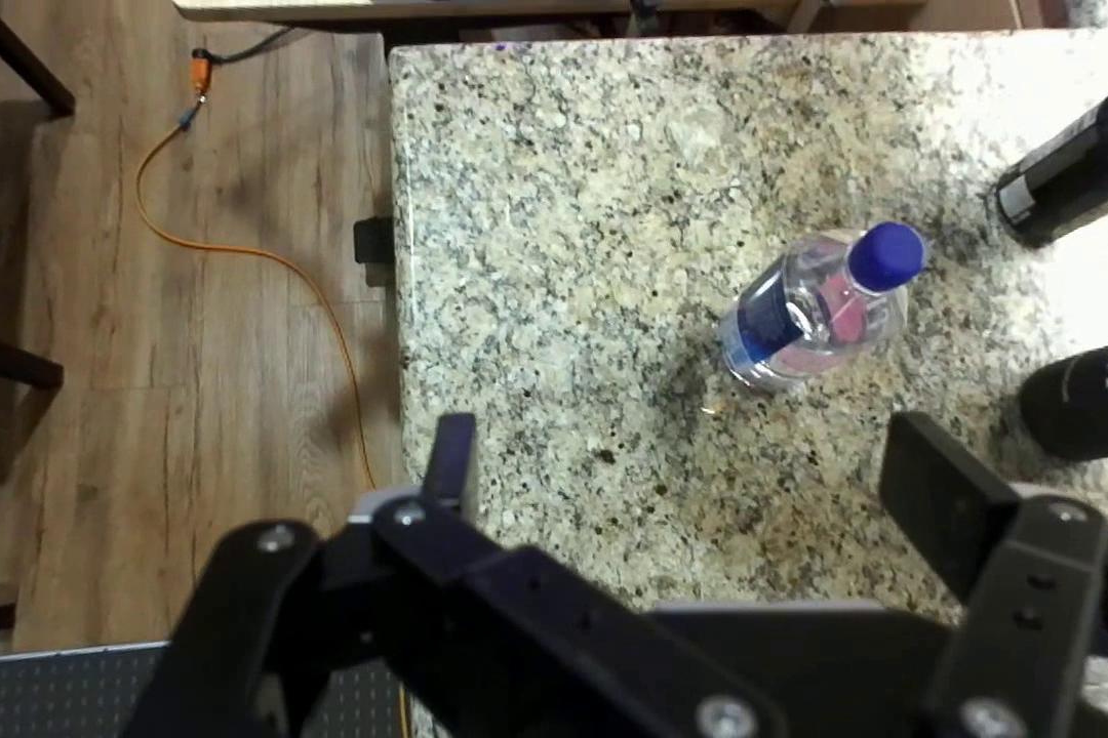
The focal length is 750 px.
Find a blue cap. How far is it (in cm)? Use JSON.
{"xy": [884, 259], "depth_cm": 34.9}
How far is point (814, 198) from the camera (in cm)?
55.3
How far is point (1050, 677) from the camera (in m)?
0.075
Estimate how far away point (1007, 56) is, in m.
0.591
